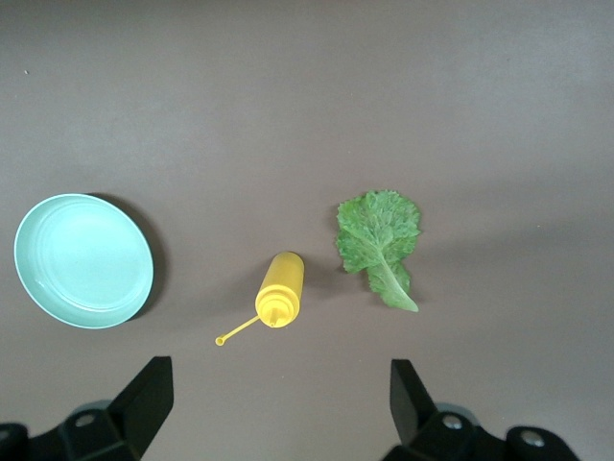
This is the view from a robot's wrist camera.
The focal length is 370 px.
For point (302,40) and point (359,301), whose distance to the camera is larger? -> Point (359,301)
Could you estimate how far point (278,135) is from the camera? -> Around 19.3 inches
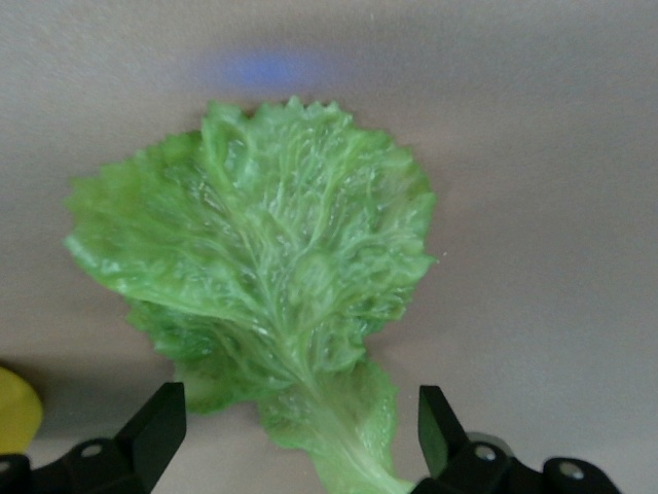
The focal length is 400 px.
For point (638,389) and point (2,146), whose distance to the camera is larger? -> Point (638,389)
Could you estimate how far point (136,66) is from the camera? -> Around 4.5 inches
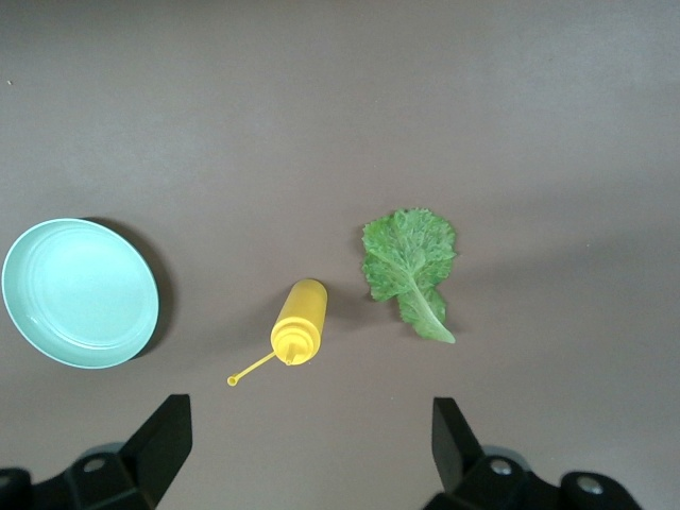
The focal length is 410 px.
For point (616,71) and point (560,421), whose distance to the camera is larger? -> Point (560,421)
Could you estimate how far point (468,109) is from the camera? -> Around 18.4 inches
